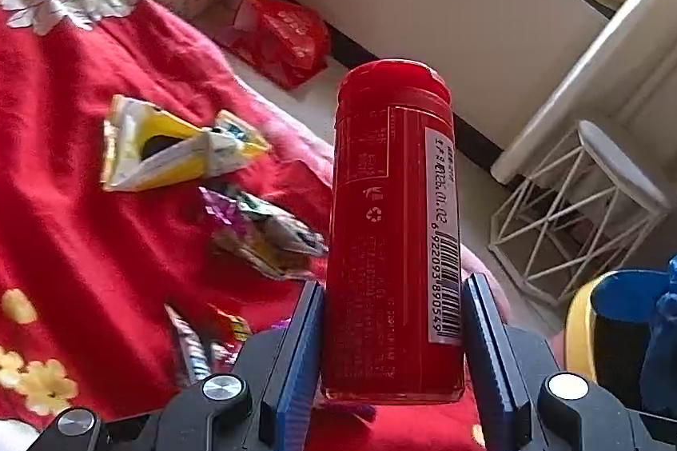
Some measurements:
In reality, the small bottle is 3.1 centimetres wide.
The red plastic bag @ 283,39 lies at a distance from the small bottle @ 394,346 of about 137.3 centimetres.
